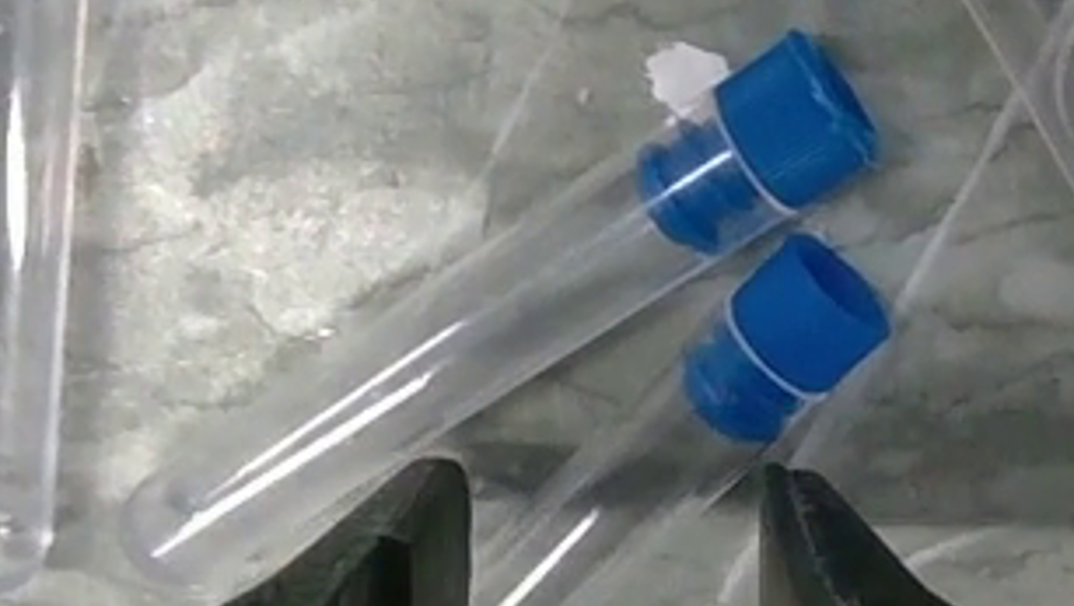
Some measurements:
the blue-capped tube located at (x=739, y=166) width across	0.013 metres
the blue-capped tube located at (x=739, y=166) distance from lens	0.134 metres
